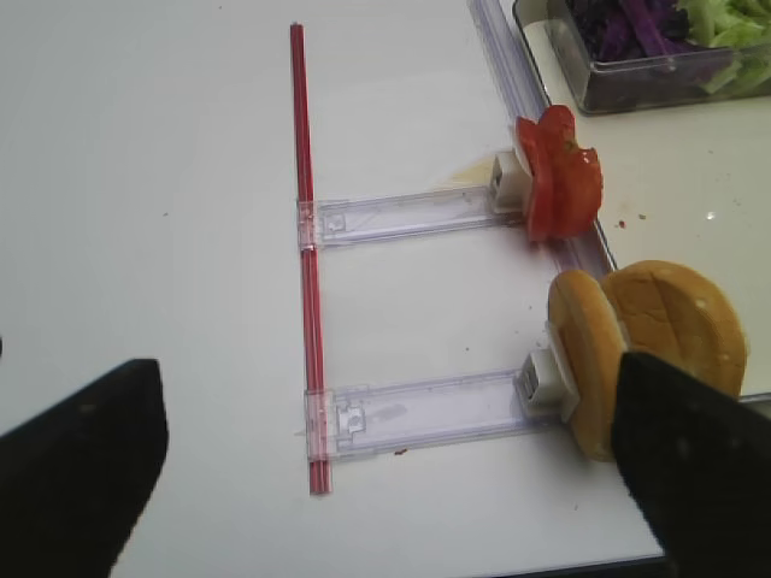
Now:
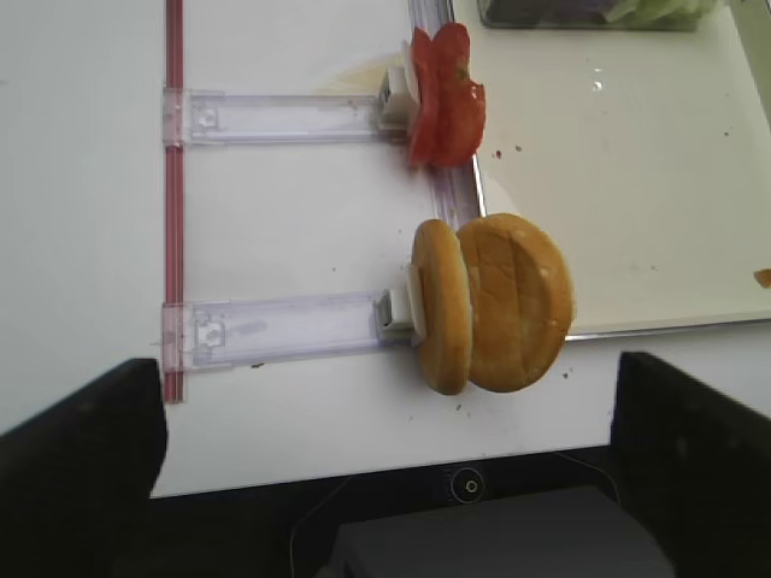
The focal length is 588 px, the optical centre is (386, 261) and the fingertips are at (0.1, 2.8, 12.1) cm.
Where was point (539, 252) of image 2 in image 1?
[690, 285]
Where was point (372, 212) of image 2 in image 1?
[498, 291]
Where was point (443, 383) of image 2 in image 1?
[609, 435]
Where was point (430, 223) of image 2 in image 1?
[564, 273]
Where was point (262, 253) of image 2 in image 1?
[395, 338]
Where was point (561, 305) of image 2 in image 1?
[730, 336]
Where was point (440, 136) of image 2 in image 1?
[557, 209]
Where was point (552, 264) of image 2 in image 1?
[708, 294]
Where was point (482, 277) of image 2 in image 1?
[630, 330]
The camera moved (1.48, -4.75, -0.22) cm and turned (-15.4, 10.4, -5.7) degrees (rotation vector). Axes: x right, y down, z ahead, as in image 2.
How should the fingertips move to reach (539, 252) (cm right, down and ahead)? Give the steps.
In image 1: (690, 285)
Lens distortion: small
With the camera's turn undone = (690, 285) rotated by (15.4, -10.4, 5.7) degrees = (573, 152)
Shift in y = 152 - 252 = -100 px
Pixels from centre = 152 - 261 = -109 px
Depth = (focal length · move down - pixels from centre · move ahead) / shift = (588 · (-4.75) - (-109) · (-0.22)) / (-100) = (-2793 - 23.98) / (-100) = -2816.98 / (-100) = 28.2 cm
Right of the camera = (x - centre x) · depth / focal length = (539 - 386) · 28.2 / 588 = 7.3 cm
Down from the camera = (y - centre y) · depth / focal length = (252 - 261) · 28.2 / 588 = -0.4 cm
From the fingertips = (right, down, depth) - fingertips = (7.3, -0.4, 28.2) - (0.1, 2.8, 12.1) = (7.2, -3.2, 16.1) cm
Would closing now pinch that exact spot? no
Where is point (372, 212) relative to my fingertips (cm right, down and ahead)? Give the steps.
In image 1: (498, 291)
Lens distortion: small
With the camera's turn undone = (498, 291) rotated by (15.4, -10.4, 5.7) degrees = (395, 137)
Shift in y = 137 - 212 = -75 px
Pixels from centre = 137 - 261 = -124 px
Depth = (focal length · move down - pixels from centre · move ahead) / shift = (588 · (-4.75) - (-124) · (-0.22)) / (-75) = (-2793 - 27.28) / (-75) = -2820.28 / (-75) = 37.6 cm
Right of the camera = (x - centre x) · depth / focal length = (372 - 386) · 37.6 / 588 = -0.9 cm
Down from the camera = (y - centre y) · depth / focal length = (212 - 261) · 37.6 / 588 = -3.1 cm
From the fingertips = (right, down, depth) - fingertips = (-0.9, -3.1, 37.6) - (0.1, 2.8, 12.1) = (-1.0, -5.9, 25.5) cm
Would closing now pinch that exact spot? no
